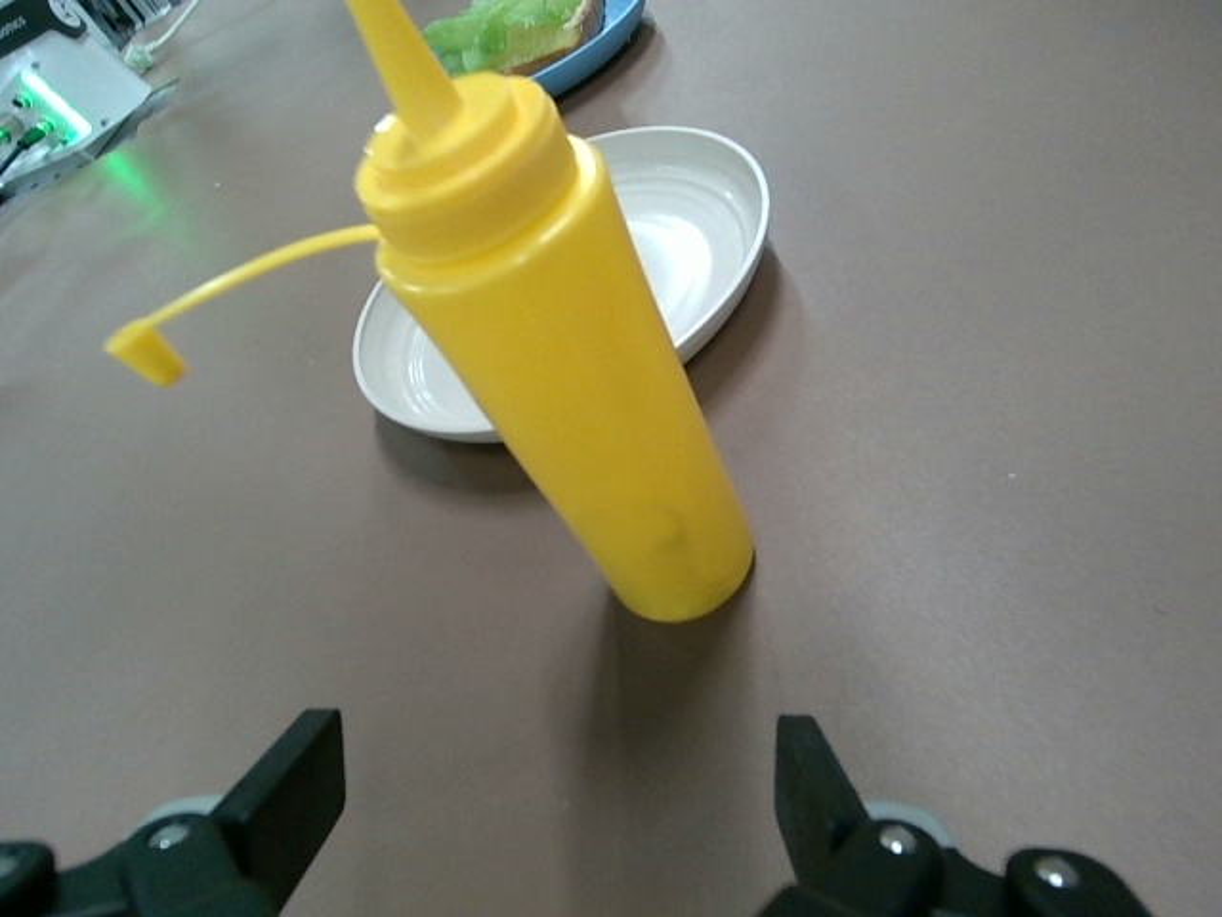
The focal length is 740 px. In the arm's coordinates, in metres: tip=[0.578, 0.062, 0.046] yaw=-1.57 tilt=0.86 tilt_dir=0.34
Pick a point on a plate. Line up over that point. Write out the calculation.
Plate: at (690, 186)
Spot straight below the gripper: (636, 785)
Error right in the image: about 0.037 m
Error up in the image: about 0.266 m
Image right, in the arm's axes = (cos(yaw), sin(yaw)) = (cos(-1.57), sin(-1.57)) = (0.001, -1.000)
Image up, in the arm's axes = (-sin(yaw), cos(yaw)) = (1.000, 0.001)
Move = error right * image right + error up * image up = 0.037 * (0.001, -1.000) + 0.266 * (1.000, 0.001) = (0.266, -0.037) m
Goal = tip + move = (0.578, 0.062) + (0.266, -0.037) = (0.844, 0.025) m
Length of the move = sqrt(0.266^2 + (-0.037)^2) = 0.269 m
Lined up before moving (within 0.02 m)? 0.269 >= 0.02, so no
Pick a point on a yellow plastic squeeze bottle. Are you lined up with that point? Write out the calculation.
Yellow plastic squeeze bottle: at (506, 253)
Spot straight below the gripper: (636, 785)
Error right in the image: about 0.026 m (measured in the arm's xy plane; from this camera angle, the point appears left of the landing spot)
Error up in the image: about 0.048 m
Image right, in the arm's axes = (cos(yaw), sin(yaw)) = (cos(-1.57), sin(-1.57)) = (0.001, -1.000)
Image up, in the arm's axes = (-sin(yaw), cos(yaw)) = (1.000, 0.001)
Move = error right * image right + error up * image up = 0.026 * (0.001, -1.000) + 0.048 * (1.000, 0.001) = (0.048, -0.026) m
Goal = tip + move = (0.578, 0.062) + (0.048, -0.026) = (0.626, 0.036) m
Length of the move = sqrt(0.048^2 + (-0.026)^2) = 0.055 m
Lined up (within 0.02 m)? 0.055 >= 0.02, so no
